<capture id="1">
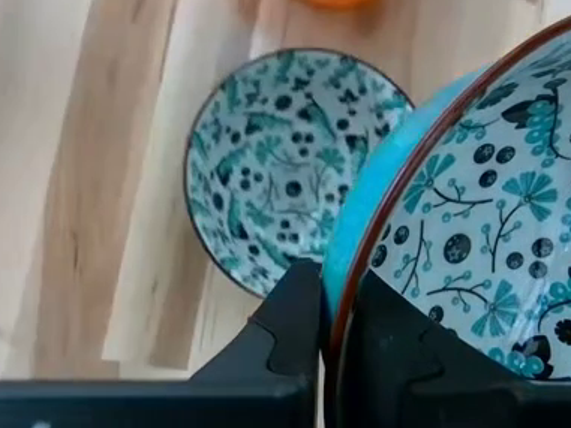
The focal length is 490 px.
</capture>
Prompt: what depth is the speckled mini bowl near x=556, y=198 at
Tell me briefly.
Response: Depth: 13.8 cm.

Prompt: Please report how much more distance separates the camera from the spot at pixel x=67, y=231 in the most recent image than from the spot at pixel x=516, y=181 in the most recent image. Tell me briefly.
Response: Around 11.8 cm deeper.

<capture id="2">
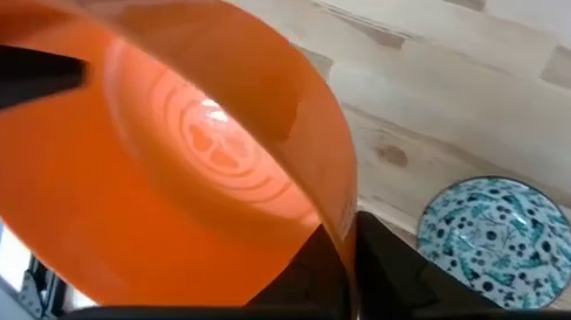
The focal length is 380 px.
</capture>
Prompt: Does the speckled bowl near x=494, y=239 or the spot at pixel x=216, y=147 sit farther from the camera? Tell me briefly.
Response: It would be the speckled bowl near x=494, y=239.

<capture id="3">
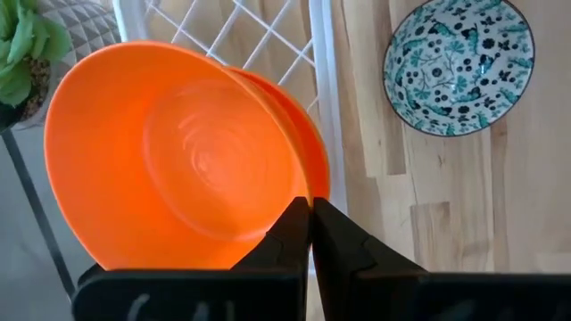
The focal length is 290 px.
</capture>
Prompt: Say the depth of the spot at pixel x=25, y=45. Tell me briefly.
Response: Around 20.6 cm.

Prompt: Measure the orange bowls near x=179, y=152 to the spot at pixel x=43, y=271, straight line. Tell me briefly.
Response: It comes to 219.7 cm.

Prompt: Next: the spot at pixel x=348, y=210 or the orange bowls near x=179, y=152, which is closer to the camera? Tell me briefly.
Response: The orange bowls near x=179, y=152 are nearer the lens.

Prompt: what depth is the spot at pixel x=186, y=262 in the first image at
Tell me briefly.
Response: I'd say 26.5 cm.

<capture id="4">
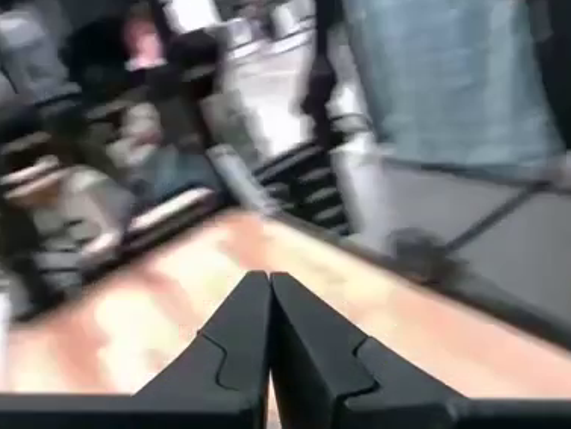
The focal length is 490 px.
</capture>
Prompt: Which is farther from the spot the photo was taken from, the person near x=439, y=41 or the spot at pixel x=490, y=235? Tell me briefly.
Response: Looks like the person near x=439, y=41.

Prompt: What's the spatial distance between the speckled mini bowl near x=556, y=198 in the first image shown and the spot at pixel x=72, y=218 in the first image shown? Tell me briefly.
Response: Looks like 22.1 cm.

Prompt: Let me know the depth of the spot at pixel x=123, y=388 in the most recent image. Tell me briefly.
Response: Roughly 54.9 cm.

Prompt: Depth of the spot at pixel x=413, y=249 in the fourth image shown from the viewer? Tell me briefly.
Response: I'd estimate 52.2 cm.

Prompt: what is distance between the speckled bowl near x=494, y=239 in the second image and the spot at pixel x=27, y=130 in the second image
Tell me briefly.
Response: I'd say 35.6 cm.

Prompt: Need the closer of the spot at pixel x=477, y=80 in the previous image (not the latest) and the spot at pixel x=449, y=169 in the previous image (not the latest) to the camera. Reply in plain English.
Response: The spot at pixel x=477, y=80 in the previous image (not the latest), by the look of it.

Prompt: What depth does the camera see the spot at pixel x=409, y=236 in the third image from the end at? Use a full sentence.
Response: The spot at pixel x=409, y=236 in the third image from the end sits about 38.3 cm away.

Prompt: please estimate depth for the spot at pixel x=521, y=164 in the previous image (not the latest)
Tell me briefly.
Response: I'd estimate 31.0 cm.

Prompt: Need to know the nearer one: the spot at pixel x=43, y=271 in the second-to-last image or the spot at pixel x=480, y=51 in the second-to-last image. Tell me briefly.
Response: That's the spot at pixel x=480, y=51 in the second-to-last image.

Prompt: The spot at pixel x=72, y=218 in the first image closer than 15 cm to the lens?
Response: nope

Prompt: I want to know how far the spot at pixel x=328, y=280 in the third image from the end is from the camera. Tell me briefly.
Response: I'd estimate 6.5 cm.

